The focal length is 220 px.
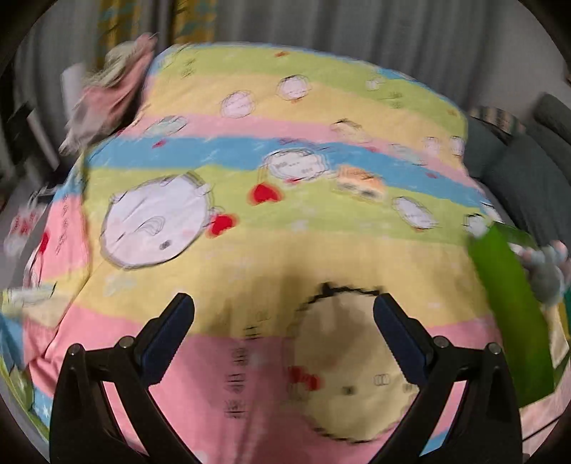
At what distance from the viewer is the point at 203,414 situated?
107 mm

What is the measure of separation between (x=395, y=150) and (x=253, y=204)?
0.400 meters

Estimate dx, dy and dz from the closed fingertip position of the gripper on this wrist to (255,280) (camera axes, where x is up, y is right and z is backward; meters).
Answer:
(-0.008, -0.028, -0.064)

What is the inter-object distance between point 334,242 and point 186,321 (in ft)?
0.582

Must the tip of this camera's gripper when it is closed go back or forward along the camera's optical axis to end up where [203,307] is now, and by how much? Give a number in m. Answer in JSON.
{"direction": "forward", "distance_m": 0.040}

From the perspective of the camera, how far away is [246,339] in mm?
156

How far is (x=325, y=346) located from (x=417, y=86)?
735 mm

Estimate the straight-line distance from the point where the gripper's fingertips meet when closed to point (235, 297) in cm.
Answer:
7.0

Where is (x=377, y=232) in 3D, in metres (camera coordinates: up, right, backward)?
(0.002, 0.115, -0.259)

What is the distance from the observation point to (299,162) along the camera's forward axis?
33.9 centimetres

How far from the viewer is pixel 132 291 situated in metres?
0.163

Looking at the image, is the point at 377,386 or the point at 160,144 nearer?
the point at 377,386

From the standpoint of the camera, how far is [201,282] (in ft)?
0.611

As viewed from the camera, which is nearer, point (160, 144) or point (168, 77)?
point (160, 144)

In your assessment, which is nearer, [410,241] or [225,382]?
[225,382]

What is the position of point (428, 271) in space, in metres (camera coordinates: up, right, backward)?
(-0.046, 0.175, -0.226)

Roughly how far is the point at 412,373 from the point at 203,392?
137 millimetres

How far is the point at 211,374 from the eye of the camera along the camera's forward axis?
0.131 m

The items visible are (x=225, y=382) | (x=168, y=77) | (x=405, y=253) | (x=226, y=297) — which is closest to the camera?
(x=225, y=382)

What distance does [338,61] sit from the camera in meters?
0.447

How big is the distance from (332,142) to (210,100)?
312mm

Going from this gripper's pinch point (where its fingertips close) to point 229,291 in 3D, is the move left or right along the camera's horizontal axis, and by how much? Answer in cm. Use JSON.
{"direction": "left", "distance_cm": 4.9}

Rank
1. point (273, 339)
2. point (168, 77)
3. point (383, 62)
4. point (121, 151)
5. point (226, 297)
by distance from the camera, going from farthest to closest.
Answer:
point (383, 62)
point (168, 77)
point (121, 151)
point (226, 297)
point (273, 339)

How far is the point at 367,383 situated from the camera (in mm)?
137

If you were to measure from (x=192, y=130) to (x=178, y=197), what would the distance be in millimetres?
225

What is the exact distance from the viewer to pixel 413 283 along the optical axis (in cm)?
21.1

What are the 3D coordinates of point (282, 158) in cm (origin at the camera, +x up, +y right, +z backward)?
(12.3, -0.5, -34.2)
